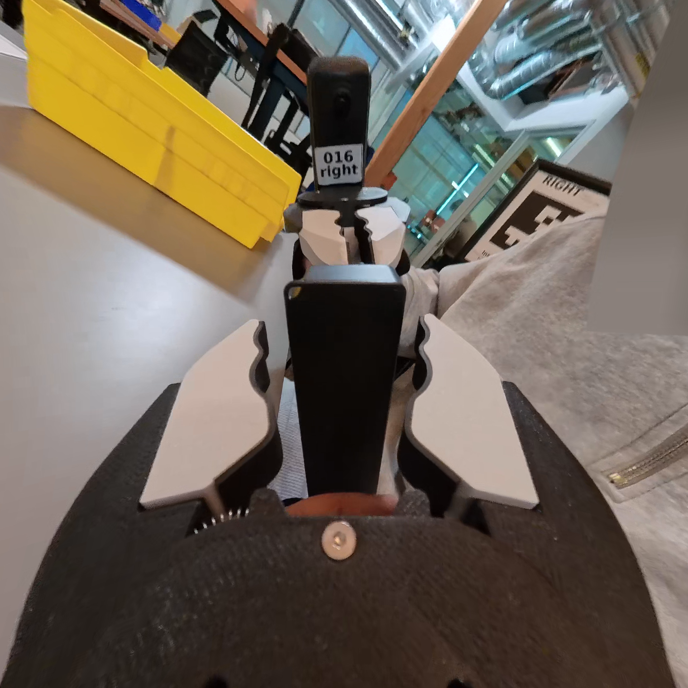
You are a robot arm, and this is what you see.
What's the distance to the black USB hub at pixel (x=342, y=372) from the camera position (centimeters)? -> 12.3 centimeters
Work out how far the grey table at pixel (x=92, y=334) is from the camera's viewpoint. (Unit: centimeters) -> 17.4 centimeters
Report the point-to-point distance between the black USB hub at pixel (x=342, y=372) and the yellow bin at pixel (x=149, y=111). (Unit: centimeters) -> 38.8 centimeters
depth from camera for the yellow bin at pixel (x=149, y=111)
(Unit: centimeters) -> 31.4 centimeters
Figure out whether the spot at (x=167, y=30) or the spot at (x=434, y=479) is nearer the camera. -> the spot at (x=434, y=479)
Which is farther from the spot the photo was taken from, the spot at (x=418, y=429) or the spot at (x=174, y=283)? -> the spot at (x=174, y=283)
How far away does the spot at (x=516, y=221) sit from the point where this was shot (centimeters)? -> 75.1 centimeters
Would you say the spot at (x=61, y=262) sits under 43 centimeters away from the camera? (yes/no) -> yes
